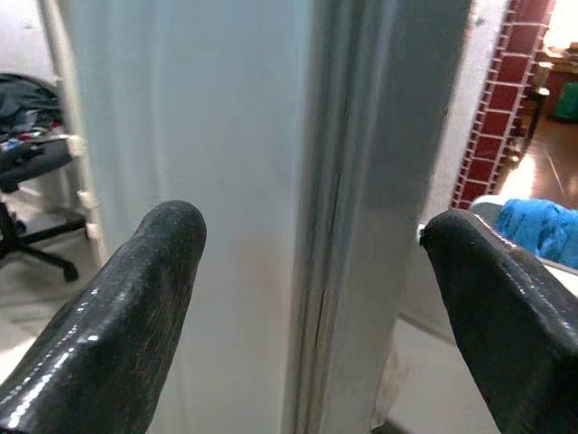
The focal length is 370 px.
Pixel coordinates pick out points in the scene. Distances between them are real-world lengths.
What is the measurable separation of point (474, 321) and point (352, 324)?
5.4cm

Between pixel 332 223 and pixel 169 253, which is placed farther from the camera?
pixel 332 223

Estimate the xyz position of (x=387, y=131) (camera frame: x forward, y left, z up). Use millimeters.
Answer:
(95, -26, 21)

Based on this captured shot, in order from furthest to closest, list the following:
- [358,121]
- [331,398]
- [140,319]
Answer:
[331,398] > [358,121] > [140,319]

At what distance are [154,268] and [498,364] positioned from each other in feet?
0.222

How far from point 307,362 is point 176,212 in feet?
0.265

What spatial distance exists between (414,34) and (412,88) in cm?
1.3

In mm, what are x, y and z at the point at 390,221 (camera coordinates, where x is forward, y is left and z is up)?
(111, -32, -3)

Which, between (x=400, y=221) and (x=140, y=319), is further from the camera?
(x=400, y=221)

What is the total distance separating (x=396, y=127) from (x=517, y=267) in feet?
0.147

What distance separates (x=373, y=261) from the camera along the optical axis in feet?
0.375

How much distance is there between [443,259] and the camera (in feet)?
0.302

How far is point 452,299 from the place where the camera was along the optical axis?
0.286 feet

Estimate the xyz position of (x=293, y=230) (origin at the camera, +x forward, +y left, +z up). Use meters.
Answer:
(0.125, -0.002, -0.006)

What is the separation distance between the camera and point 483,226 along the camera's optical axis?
8.5 centimetres

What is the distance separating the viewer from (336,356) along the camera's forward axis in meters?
0.130

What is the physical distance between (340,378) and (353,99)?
104 millimetres

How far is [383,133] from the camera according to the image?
0.094 meters

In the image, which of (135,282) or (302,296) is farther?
(302,296)

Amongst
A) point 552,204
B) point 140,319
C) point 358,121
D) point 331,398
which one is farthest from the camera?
point 552,204

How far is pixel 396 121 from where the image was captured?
0.094 m

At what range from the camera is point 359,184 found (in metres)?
0.100

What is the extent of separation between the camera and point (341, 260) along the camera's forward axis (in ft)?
0.359
